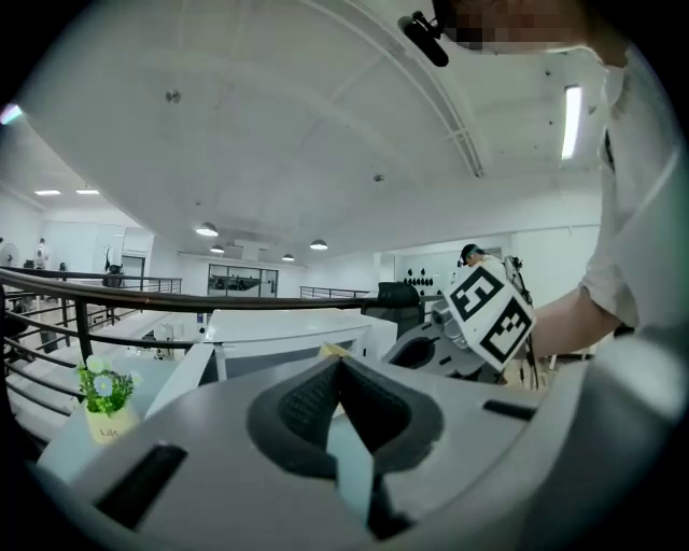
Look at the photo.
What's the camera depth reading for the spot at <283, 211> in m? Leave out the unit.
4.66
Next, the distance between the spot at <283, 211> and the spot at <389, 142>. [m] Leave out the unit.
3.56
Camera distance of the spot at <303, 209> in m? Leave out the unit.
4.66
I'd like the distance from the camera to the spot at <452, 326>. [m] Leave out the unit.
0.15
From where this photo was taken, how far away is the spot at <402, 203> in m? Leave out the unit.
3.86
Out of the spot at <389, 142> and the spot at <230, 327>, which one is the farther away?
spot at <389, 142>
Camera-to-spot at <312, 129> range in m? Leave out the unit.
2.12
